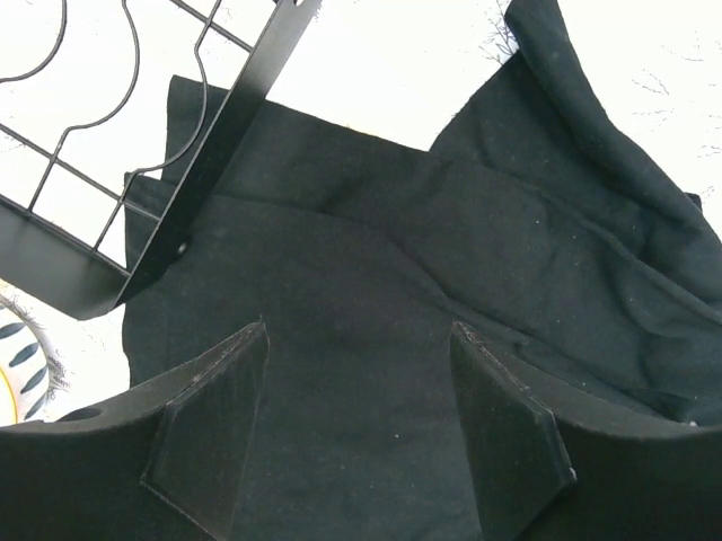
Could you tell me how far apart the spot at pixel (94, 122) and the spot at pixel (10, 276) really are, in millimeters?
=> I'd say 91 millimeters.
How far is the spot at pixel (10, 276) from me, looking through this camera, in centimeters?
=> The spot at pixel (10, 276) sits about 18.1 centimeters away.
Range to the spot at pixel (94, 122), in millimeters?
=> 225 millimeters from the camera.
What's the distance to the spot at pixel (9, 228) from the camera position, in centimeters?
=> Somewhere near 21.7 centimeters.
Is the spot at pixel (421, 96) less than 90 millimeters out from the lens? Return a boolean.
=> False
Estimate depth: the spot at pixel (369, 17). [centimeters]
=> 20.6 centimeters.
